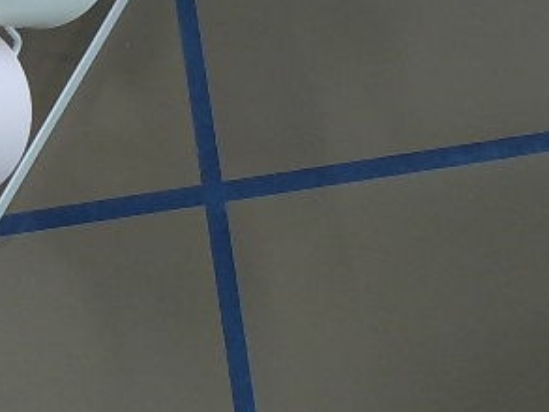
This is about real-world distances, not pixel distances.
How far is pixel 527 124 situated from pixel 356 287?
115 mm

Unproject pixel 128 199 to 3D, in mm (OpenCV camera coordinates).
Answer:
(-70, -3, 420)

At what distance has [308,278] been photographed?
0.421 meters

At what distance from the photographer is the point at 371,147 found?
42.4cm

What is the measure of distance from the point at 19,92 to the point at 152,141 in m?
0.104

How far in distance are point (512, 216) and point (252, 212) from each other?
12.5 cm

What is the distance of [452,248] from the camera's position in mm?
423

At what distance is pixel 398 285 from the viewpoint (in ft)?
1.383

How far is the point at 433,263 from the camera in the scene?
0.422 meters

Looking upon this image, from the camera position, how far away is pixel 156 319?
0.418 m

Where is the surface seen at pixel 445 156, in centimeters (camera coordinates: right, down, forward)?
(8.3, -2.4, 42.4)

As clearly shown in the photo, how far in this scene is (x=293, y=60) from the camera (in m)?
0.424

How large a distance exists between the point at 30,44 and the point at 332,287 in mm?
189

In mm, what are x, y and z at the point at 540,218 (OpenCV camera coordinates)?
(128, 6, 424)

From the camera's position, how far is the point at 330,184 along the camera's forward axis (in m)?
0.423

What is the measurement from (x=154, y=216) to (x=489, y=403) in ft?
0.595

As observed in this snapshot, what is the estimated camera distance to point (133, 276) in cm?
41.9

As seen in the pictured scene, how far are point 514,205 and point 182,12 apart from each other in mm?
187
